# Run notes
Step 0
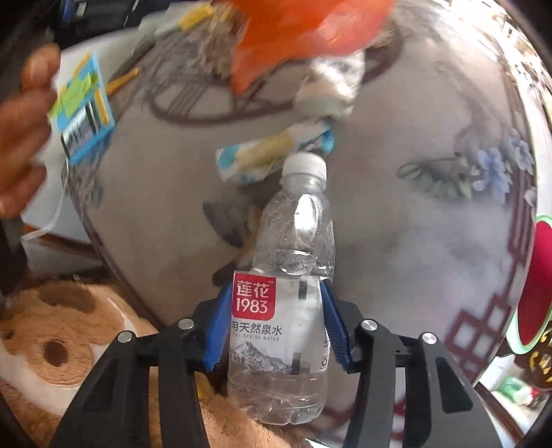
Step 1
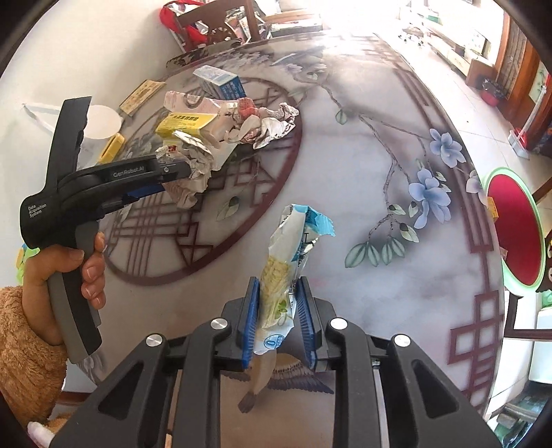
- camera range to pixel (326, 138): 237 mm
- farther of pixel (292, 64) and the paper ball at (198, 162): pixel (292, 64)
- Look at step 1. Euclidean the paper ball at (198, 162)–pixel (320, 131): 154 mm
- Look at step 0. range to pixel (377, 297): 140 mm
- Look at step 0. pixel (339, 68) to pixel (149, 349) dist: 213 mm
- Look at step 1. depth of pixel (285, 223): 103 mm
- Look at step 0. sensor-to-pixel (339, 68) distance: 126 mm
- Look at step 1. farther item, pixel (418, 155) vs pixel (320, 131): pixel (320, 131)
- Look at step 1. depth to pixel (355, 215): 197 mm
